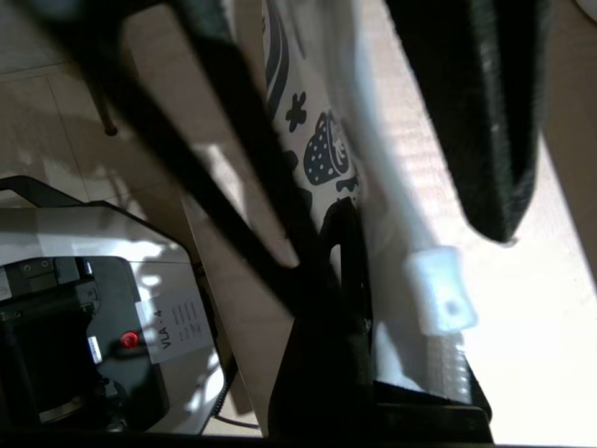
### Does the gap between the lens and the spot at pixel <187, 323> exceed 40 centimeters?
Yes.

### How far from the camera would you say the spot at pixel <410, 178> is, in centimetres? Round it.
22 centimeters.

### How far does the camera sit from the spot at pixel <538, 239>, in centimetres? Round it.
23 centimeters.

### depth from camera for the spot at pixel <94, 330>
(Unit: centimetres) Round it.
64 centimeters.

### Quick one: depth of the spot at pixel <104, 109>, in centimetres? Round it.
92 centimeters.

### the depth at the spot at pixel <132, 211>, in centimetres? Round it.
92 centimeters.

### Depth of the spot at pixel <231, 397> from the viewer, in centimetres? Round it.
89 centimeters.

